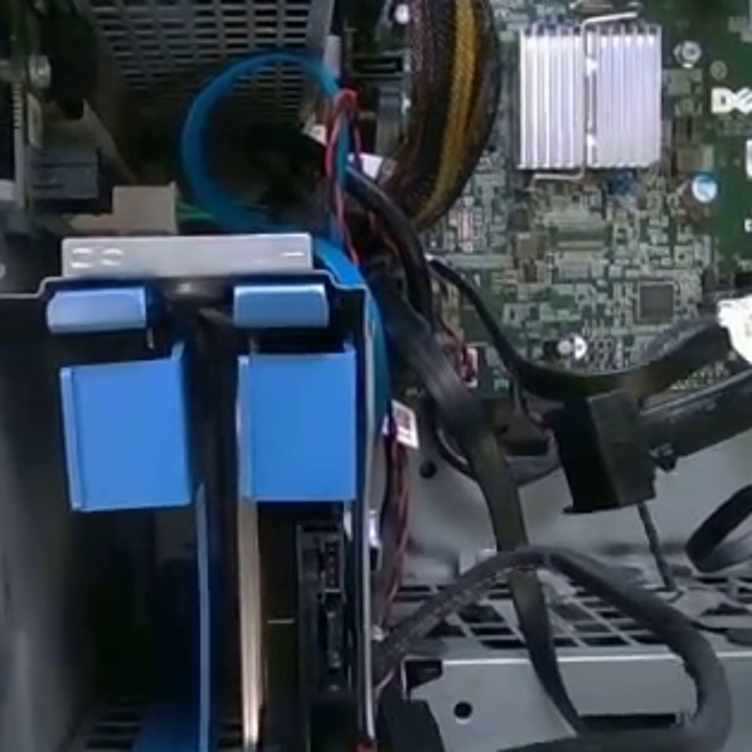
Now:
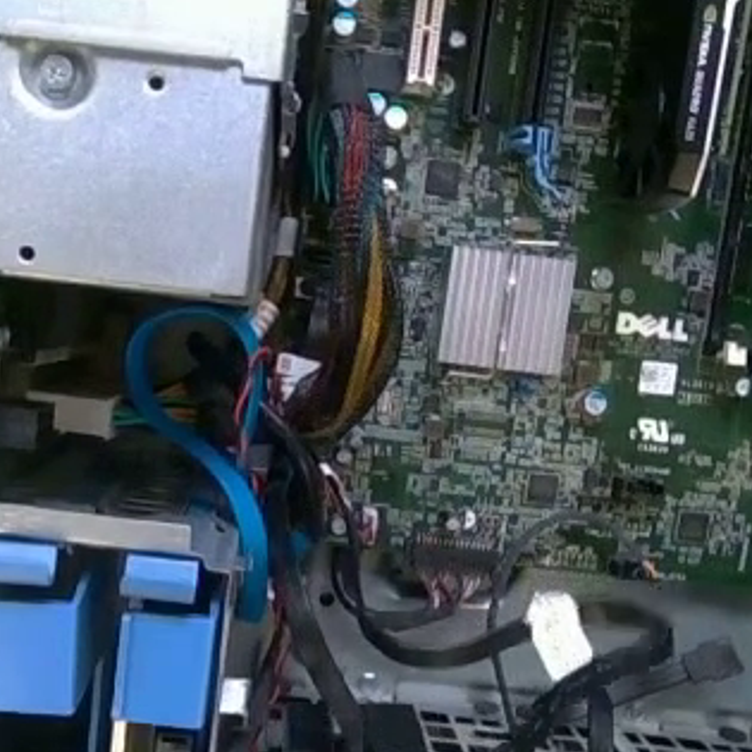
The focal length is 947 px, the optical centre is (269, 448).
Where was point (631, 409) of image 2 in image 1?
[743, 196]
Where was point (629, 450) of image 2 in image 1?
[746, 244]
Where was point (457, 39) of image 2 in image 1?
out of view
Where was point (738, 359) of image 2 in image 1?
out of view
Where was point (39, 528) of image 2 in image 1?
[120, 264]
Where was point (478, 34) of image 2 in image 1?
out of view
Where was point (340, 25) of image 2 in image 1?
out of view
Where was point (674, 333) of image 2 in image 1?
out of view
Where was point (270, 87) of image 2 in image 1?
out of view
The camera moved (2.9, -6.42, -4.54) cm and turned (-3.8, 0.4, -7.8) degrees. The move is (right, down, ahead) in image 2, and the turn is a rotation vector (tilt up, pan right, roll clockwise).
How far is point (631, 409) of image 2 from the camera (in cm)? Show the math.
Same point in image 1: (743, 196)
Lens distortion: small
Corrected for the turn = (743, 196) rotated by (3.8, -0.4, 7.8) degrees = (778, 197)
Parallax in y = 197 − 409 = -212 px
Pixels from centre = 197 − 448 = -251 px
Depth = (focal length × move down − pixels from centre × move ahead) ÷ parallax = (947 × (-6.42) − (-251) × (-4.54)) ÷ (-212) = (-6079.74 − 1139.54) ÷ (-212) = -7219.28 ÷ (-212) = 34.1 cm
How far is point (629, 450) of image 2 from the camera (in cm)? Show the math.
Same point in image 1: (746, 244)
Lens distortion: small
Corrected for the turn = (746, 244) rotated by (3.8, -0.4, 7.8) degrees = (772, 246)
Parallax in y = 246 − 450 = -204 px
Pixels from centre = 246 − 448 = -202 px
Depth = (focal length × move down − pixels from centre × move ahead) ÷ parallax = (947 × (-6.42) − (-202) × (-4.54)) ÷ (-204) = (-6079.74 − 917.08) ÷ (-204) = -6996.82 ÷ (-204) = 34.3 cm
